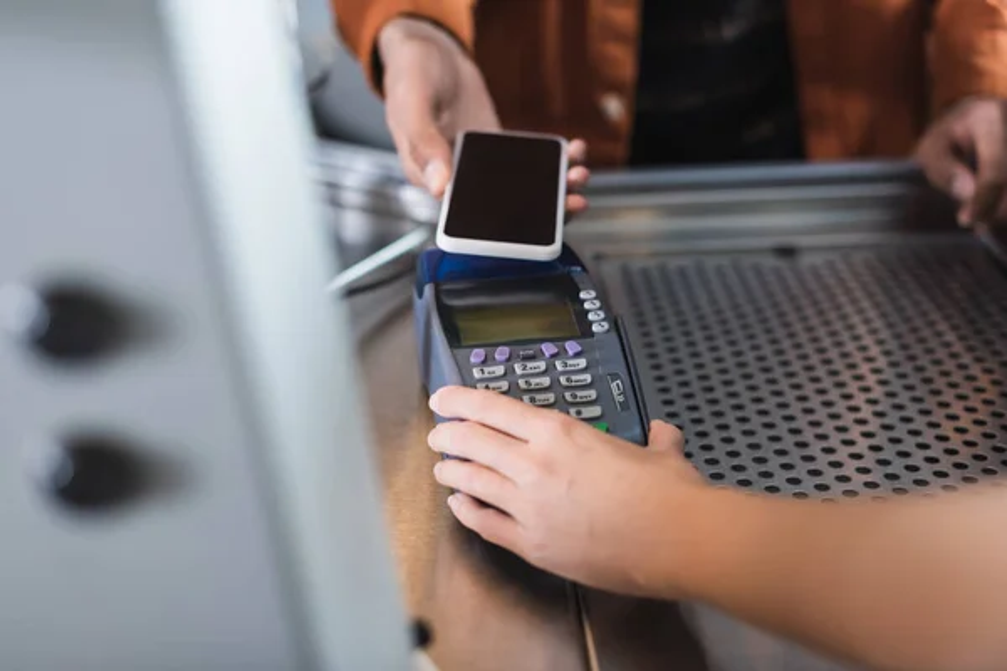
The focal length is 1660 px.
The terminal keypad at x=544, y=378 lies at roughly 744 mm from the camera.
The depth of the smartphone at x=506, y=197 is 847 mm.
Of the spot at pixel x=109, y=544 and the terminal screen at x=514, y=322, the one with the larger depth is the terminal screen at x=514, y=322.
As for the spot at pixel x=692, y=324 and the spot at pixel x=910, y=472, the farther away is the spot at pixel x=692, y=324.
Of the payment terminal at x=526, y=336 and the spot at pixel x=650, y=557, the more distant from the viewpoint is the payment terminal at x=526, y=336.
